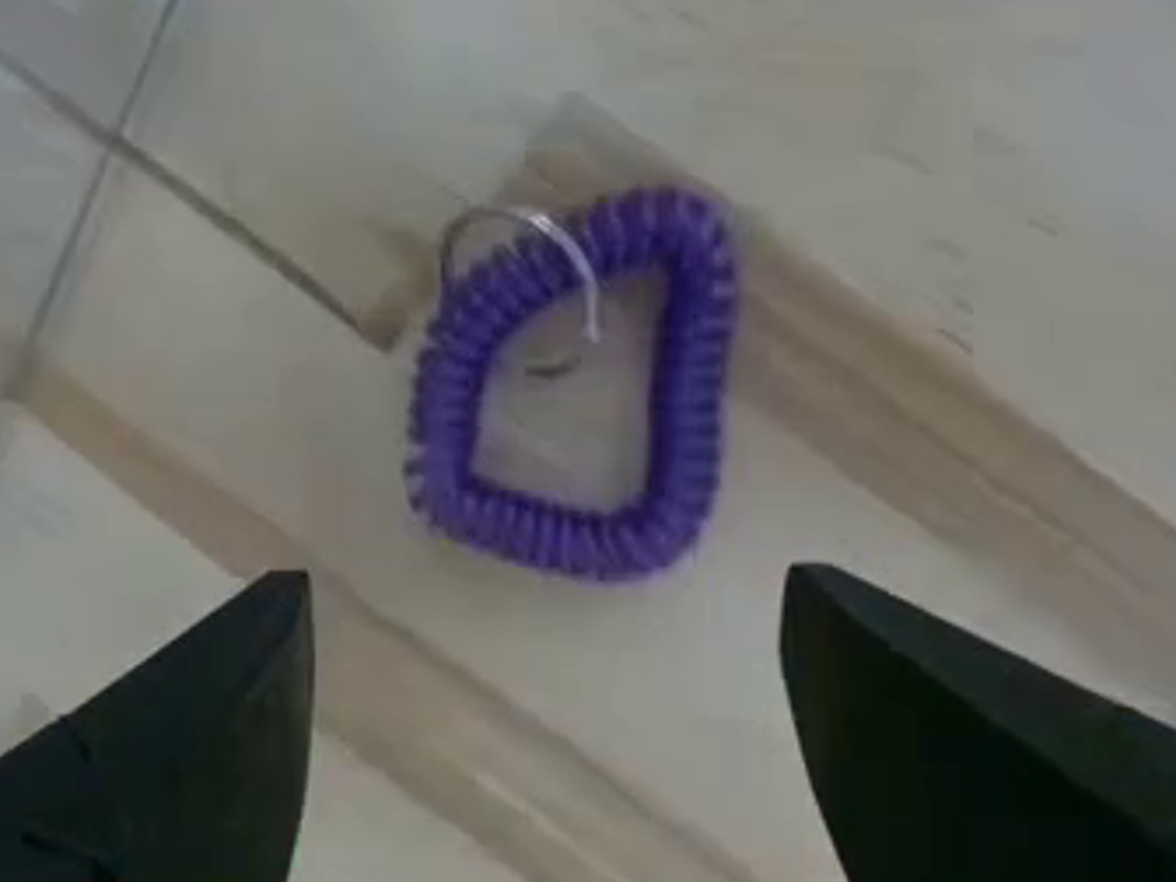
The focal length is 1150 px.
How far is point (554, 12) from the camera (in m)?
0.141
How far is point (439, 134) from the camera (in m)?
0.149
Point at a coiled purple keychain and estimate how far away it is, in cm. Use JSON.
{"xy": [652, 229], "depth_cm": 13.9}
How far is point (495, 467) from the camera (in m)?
0.158
